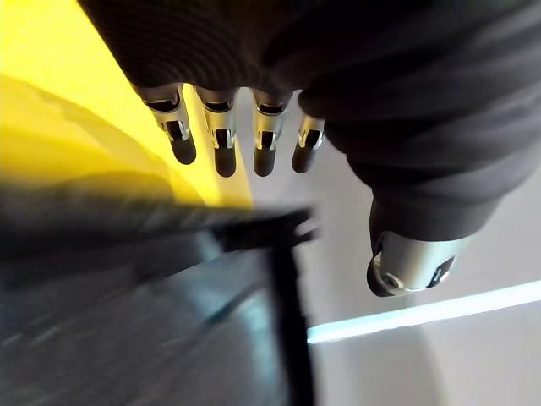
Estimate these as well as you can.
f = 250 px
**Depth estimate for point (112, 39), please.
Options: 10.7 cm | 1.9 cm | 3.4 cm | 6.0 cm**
6.0 cm

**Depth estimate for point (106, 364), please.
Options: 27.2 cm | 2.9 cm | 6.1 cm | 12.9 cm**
12.9 cm

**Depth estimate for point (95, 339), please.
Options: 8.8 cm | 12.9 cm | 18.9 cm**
12.9 cm

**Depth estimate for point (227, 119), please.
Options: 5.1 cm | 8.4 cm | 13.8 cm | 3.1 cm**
13.8 cm

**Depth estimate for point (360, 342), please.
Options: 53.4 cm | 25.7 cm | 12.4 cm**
53.4 cm

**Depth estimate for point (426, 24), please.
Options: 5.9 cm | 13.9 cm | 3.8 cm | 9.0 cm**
3.8 cm

